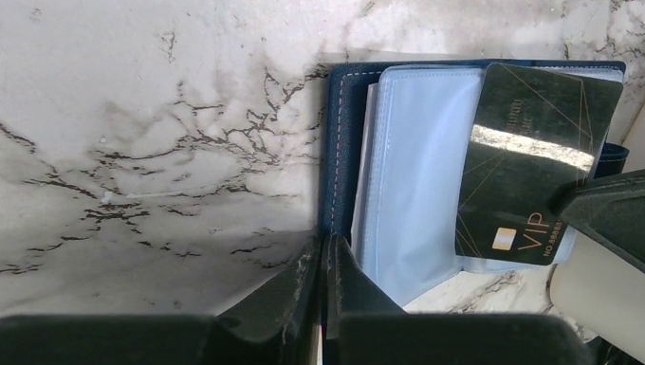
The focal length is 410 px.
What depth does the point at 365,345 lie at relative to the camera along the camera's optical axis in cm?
3.2

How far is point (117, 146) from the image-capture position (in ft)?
0.353

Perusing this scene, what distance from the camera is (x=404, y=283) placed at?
171 mm

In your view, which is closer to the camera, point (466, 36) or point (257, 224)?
point (257, 224)

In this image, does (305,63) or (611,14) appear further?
(611,14)

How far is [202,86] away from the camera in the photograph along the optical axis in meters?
0.114

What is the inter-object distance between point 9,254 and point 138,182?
3.3 centimetres

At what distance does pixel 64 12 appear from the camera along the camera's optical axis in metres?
0.094

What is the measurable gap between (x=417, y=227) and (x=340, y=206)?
3.8 centimetres

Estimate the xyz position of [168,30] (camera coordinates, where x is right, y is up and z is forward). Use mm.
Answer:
(-38, 38, 105)

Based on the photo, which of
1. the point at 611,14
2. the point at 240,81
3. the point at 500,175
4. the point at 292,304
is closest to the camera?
the point at 292,304

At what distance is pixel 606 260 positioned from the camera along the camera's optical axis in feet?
0.816

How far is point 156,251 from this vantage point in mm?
122

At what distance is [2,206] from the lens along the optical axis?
9.9 centimetres

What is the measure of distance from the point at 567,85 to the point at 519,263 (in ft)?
0.276

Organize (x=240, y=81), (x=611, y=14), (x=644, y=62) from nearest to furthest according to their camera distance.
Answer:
(x=240, y=81) → (x=611, y=14) → (x=644, y=62)

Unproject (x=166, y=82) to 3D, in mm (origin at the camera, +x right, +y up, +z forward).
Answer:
(-40, 26, 109)

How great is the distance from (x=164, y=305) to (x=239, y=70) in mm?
75

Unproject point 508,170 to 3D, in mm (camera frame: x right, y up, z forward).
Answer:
(78, 5, 167)

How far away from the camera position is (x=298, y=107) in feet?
0.429

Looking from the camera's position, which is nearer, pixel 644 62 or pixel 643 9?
pixel 643 9

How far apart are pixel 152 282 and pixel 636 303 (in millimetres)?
261

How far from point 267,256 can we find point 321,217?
23mm
